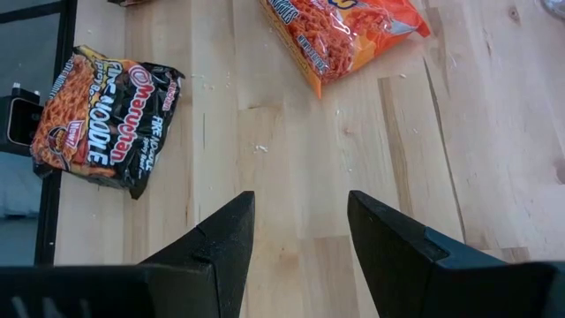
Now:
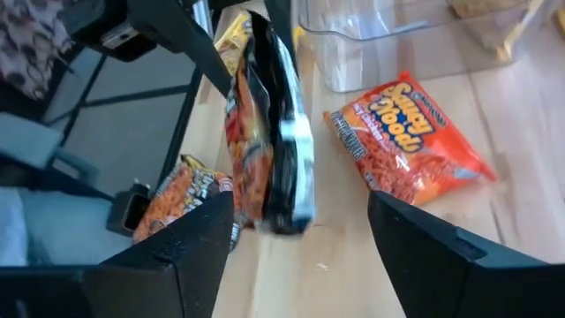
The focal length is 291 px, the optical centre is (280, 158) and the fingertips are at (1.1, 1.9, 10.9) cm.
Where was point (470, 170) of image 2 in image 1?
[406, 24]
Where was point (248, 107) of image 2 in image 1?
out of view
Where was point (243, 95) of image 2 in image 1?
out of view
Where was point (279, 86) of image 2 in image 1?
out of view
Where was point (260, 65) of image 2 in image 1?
out of view
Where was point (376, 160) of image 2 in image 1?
[309, 20]
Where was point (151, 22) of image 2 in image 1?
out of view
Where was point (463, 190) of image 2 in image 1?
[399, 48]
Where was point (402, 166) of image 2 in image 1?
[337, 24]
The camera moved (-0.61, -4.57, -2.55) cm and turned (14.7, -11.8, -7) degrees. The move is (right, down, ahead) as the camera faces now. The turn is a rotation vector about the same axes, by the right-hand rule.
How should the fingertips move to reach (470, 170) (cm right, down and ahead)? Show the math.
Same point in image 1: (406, 24)
Lens distortion: small
Corrected for the turn = (406, 24) rotated by (-14.7, 11.8, 7) degrees = (484, 116)
Parallax in y = 116 - 170 = -54 px
Pixels from centre = 116 - 158 = -42 px
Depth = (focal length · move down - pixels from centre · move ahead) / parallax = (291 · (-4.57) - (-42) · (-2.55)) / (-54) = (-1329.87 - 107.1) / (-54) = -1436.97 / (-54) = 26.6 cm
Right of the camera ≈ 17.6 cm
Down from the camera ≈ 1.1 cm
Offset = (right, down, depth) - fingertips = (17.6, 1.1, 26.6) - (1.1, 1.9, 10.9) = (16.5, -0.8, 15.7) cm
Between the fingers? no
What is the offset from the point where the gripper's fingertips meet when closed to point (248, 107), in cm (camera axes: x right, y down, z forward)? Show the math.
Same point in image 1: out of view, so can't triangulate
Estimated depth ≈ 14.1 cm
Right of the camera = (x - centre x) · depth / focal length = (248 - 280) · 14.1 / 291 = -1.6 cm
Down from the camera = (y - centre y) · depth / focal length = (107 - 158) · 14.1 / 291 = -2.5 cm
Offset = (right, down, depth) - fingertips = (-1.6, -2.5, 14.1) - (1.1, 1.9, 10.9) = (-2.7, -4.4, 3.2) cm
Between the fingers? no
